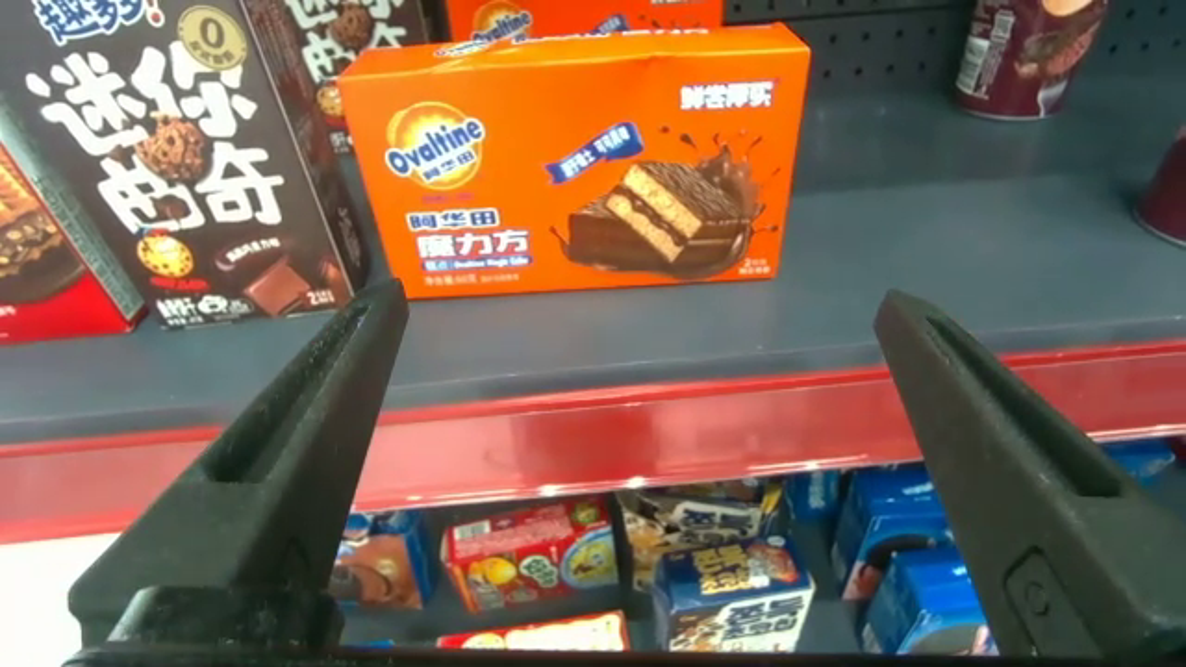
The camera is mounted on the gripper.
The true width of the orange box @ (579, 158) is 4.1 inches.
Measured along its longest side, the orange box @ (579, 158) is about 6.8 inches.
